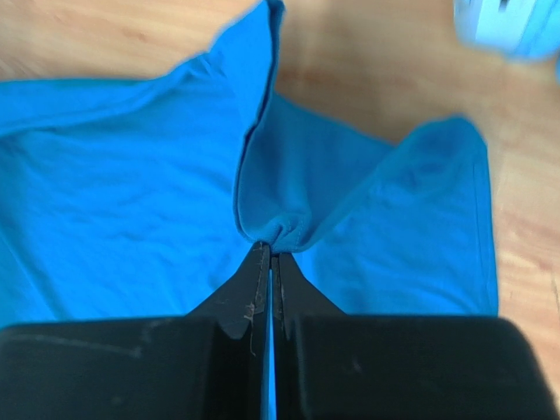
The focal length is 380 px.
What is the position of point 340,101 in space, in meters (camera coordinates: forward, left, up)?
(0.263, -0.042, 0.076)

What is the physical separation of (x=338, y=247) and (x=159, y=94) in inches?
7.38

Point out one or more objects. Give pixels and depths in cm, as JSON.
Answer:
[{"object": "teal shirt", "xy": [98, 210], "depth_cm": 36.0}]

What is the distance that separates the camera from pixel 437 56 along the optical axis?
0.237 m

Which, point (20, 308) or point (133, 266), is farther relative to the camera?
point (20, 308)

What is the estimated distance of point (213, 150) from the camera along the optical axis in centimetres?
30.5

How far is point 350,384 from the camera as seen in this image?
3.0 centimetres

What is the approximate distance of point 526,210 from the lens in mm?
241

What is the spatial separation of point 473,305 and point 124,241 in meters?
0.301

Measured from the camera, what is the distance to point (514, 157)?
0.236 m

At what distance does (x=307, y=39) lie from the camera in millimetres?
261

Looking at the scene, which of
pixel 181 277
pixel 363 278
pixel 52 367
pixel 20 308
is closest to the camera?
pixel 52 367

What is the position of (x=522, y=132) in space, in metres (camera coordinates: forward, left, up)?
(0.231, -0.149, 0.047)

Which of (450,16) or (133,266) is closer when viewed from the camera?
(450,16)

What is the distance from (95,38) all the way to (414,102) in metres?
0.270

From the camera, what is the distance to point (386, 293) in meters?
0.279

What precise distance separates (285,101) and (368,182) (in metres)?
0.083

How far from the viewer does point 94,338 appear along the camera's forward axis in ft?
0.107
